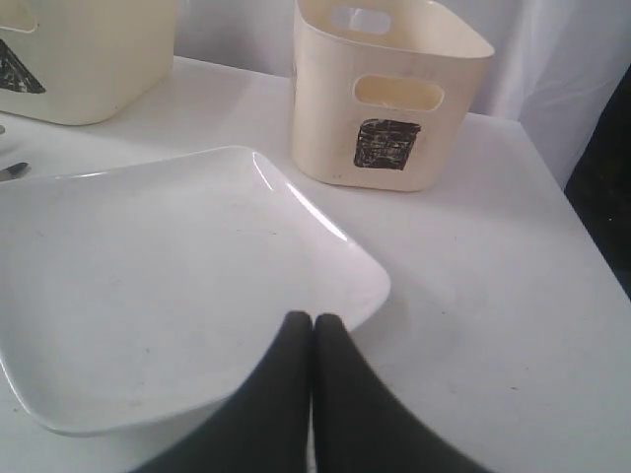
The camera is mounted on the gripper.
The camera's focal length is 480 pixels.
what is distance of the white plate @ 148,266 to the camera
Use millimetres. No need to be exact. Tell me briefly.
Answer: Looks like 367 millimeters.
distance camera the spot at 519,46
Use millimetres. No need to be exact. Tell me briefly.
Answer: 725 millimeters from the camera.
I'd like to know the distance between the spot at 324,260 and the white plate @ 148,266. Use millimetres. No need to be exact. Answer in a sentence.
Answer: It comes to 137 millimeters.
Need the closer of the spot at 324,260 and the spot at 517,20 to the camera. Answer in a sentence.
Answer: The spot at 324,260 is nearer the lens.
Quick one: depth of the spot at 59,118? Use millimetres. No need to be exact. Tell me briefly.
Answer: Around 506 millimeters.
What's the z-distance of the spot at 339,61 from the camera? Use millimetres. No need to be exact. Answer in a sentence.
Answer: That's 397 millimeters.
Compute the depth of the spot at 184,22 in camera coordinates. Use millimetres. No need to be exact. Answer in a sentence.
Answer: It's about 739 millimeters away.
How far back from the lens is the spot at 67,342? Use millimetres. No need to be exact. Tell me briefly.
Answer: 305 millimeters or so.
